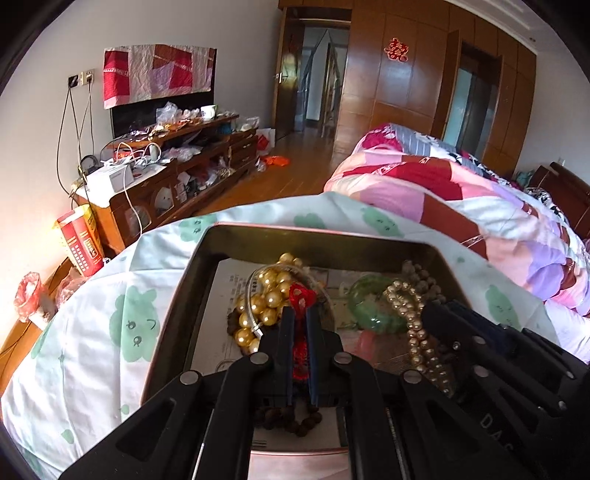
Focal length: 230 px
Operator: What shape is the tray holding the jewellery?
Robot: The tray is rectangular with rounded corners.
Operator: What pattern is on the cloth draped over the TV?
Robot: Red and pale checks or patches
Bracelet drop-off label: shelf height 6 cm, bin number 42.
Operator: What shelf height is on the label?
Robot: The label gives a shelf height of 6 cm.
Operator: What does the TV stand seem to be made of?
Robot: The TV stand seems to be made of wood.
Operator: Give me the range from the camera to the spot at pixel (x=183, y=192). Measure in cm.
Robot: 117.2
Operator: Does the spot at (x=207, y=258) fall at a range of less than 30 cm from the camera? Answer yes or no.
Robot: Yes.
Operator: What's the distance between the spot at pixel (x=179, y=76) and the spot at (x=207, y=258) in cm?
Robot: 153.8
